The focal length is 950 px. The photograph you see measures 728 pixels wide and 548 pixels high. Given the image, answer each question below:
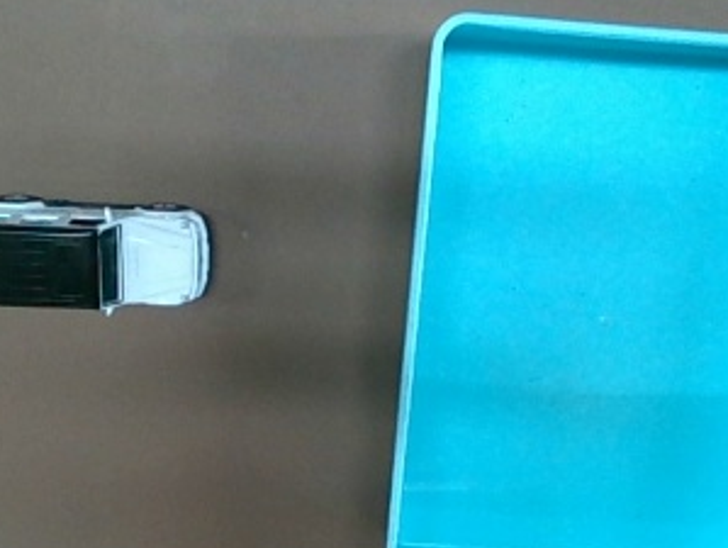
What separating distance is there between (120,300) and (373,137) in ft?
0.519

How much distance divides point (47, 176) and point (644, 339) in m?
0.343

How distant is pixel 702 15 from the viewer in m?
0.493

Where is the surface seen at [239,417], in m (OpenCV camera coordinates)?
(-0.072, 0.083, 0.542)

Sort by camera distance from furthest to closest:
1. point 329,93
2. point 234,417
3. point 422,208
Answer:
point 234,417
point 329,93
point 422,208

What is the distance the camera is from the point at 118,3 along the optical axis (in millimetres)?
483

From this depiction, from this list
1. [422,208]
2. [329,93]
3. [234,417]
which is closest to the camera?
[422,208]

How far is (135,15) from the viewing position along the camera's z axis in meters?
0.485

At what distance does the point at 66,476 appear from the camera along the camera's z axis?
549mm

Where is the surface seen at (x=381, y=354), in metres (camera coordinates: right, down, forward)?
(0.009, 0.046, 0.535)

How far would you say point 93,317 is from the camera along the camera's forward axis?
52.6 centimetres

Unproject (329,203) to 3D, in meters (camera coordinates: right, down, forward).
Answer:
(-0.019, -0.038, 0.513)

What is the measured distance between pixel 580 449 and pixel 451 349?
0.329 feet

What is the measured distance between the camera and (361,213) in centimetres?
51.4

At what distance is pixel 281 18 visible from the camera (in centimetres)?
48.7

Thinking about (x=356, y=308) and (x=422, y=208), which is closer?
(x=422, y=208)

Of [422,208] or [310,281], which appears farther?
[310,281]

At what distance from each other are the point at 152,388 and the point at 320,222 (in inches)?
5.39

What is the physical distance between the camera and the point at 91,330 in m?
0.527

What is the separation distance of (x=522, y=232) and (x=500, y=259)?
1.9 centimetres

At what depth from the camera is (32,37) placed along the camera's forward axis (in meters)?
0.486

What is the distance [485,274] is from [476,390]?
0.070m
